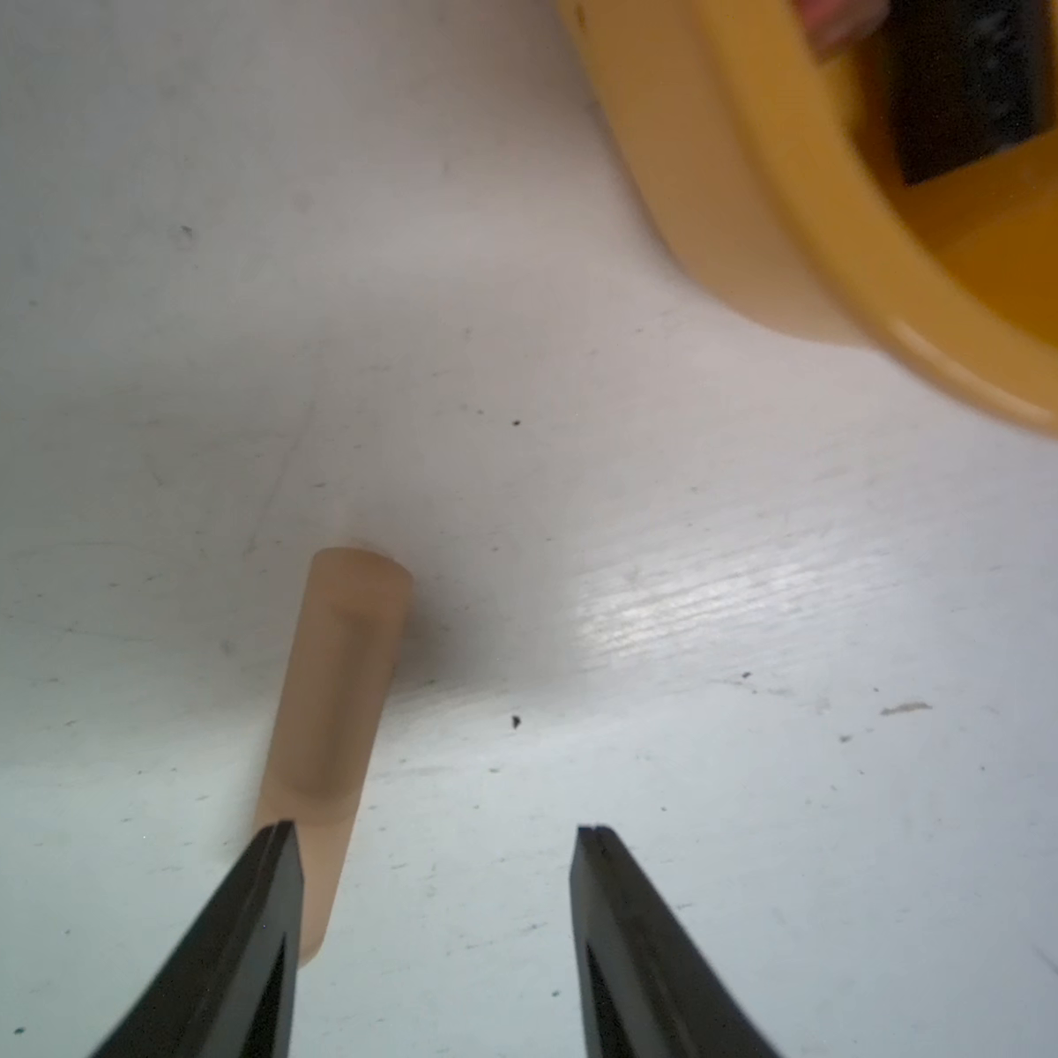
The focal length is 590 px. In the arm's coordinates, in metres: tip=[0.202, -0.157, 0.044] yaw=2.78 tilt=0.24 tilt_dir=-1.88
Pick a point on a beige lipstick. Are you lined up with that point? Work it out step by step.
Beige lipstick: pixel (340, 698)
Spot straight below the gripper: (458, 726)
Error right in the picture ≈ -0.025 m
Error up in the picture ≈ 0.010 m
Picture right, in the arm's axes = (cos(yaw), sin(yaw)) = (cos(2.78), sin(2.78)) = (-0.935, 0.354)
Picture up, in the arm's axes = (-sin(yaw), cos(yaw)) = (-0.354, -0.935)
Move = error right × picture right + error up × picture up = -0.025 × (-0.935, 0.354) + 0.010 × (-0.354, -0.935) = (0.020, -0.018) m
New position = tip + move = (0.202, -0.157) + (0.020, -0.018) = (0.222, -0.175) m
Distance to move = √(0.020² + (-0.018)²) = 0.027 m
Lined up (within 0.02 m)? 0.027 ≥ 0.02, so no
